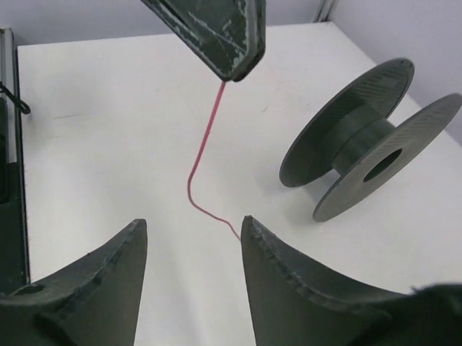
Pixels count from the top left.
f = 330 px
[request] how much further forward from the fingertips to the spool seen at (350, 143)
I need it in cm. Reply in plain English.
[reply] Only counting the approach direction, the spool seen at (350, 143) is forward of the fingertip plane by 17.9 centimetres.
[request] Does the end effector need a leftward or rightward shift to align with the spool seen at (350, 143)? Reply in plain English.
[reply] In this image, the spool seen at (350, 143) sits on the gripper's right.
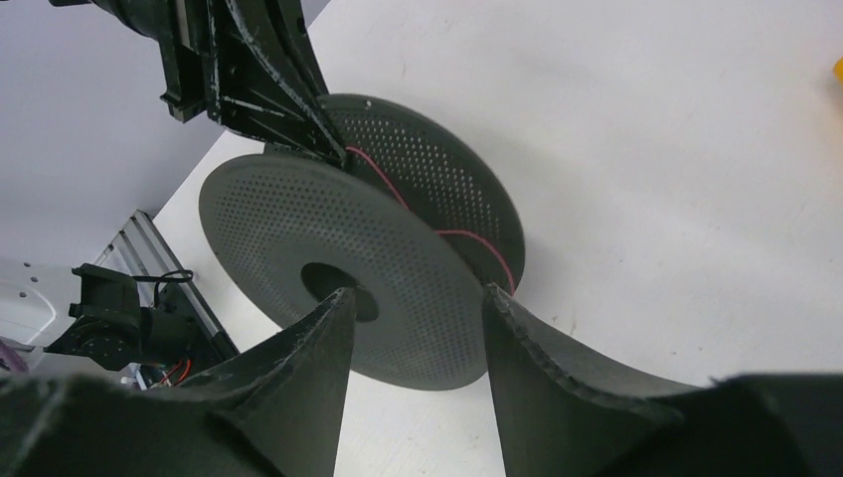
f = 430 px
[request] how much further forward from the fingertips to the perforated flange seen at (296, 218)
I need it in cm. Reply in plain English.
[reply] Only counting the approach direction, the perforated flange seen at (296, 218) is forward of the fingertip plane by 6.9 centimetres.
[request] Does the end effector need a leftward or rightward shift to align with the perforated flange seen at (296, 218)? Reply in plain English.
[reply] In this image, the perforated flange seen at (296, 218) sits on the gripper's left.
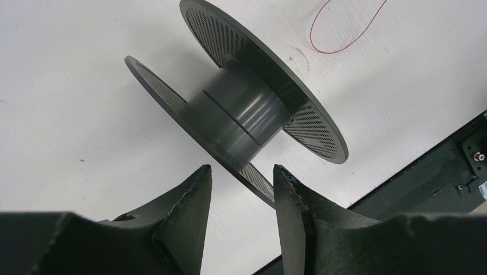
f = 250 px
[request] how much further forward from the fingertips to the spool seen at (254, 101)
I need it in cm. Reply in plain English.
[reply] Only counting the approach direction, the spool seen at (254, 101) is forward of the fingertip plane by 4.7 centimetres.
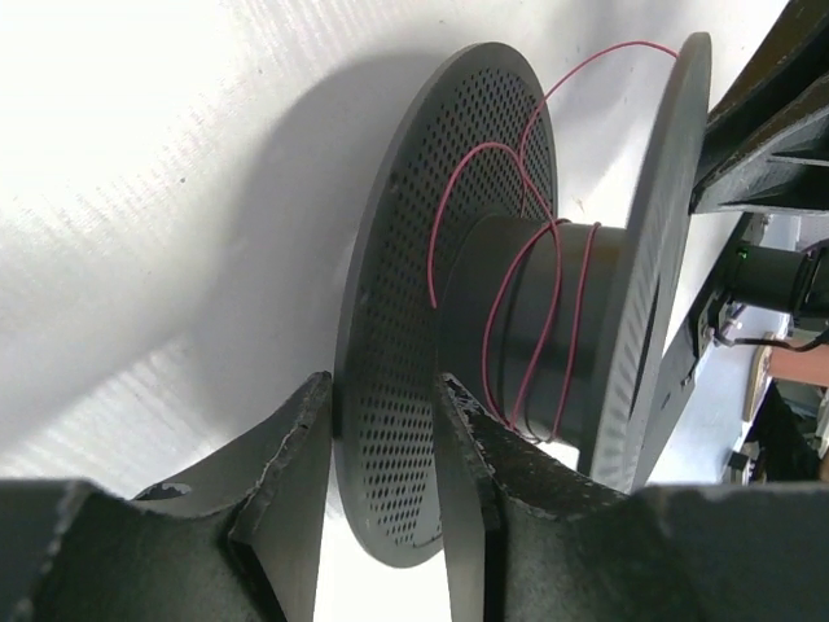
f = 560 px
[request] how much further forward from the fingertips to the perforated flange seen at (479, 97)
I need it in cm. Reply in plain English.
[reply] Only counting the approach direction, the perforated flange seen at (479, 97) is forward of the fingertip plane by 10.0 centimetres.
